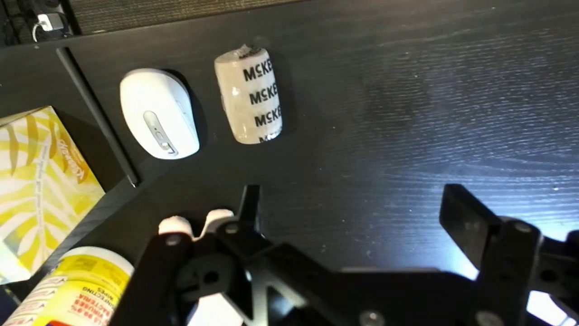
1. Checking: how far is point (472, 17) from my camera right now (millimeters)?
302 mm
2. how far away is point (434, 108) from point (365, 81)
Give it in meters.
0.079 m
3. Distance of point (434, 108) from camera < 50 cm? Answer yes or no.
yes
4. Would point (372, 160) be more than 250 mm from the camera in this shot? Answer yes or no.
yes
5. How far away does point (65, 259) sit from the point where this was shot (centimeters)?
40.9 cm
